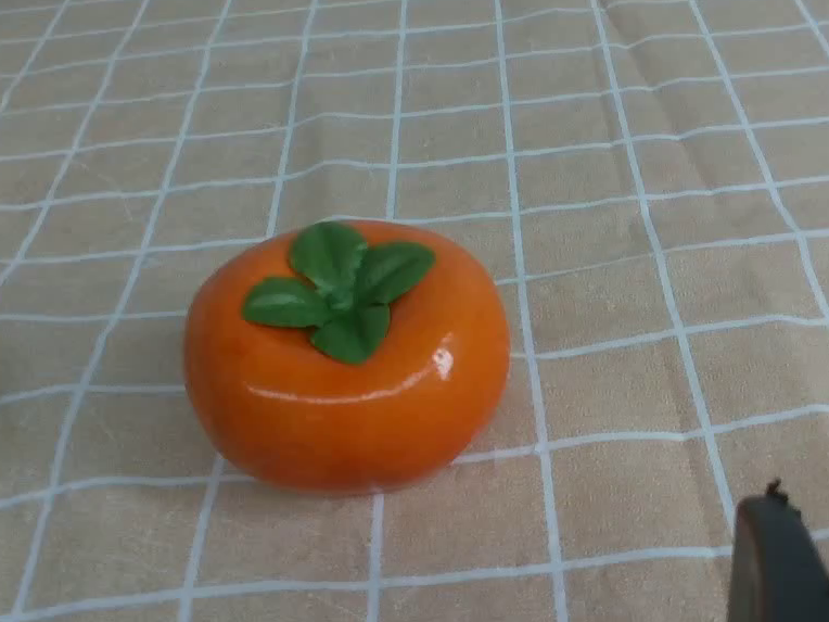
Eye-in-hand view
depth of the orange persimmon
In cm, please. Format: JSON
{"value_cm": 24.2}
How much is the width of the orange persimmon? In cm, please. Format: JSON
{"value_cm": 8.6}
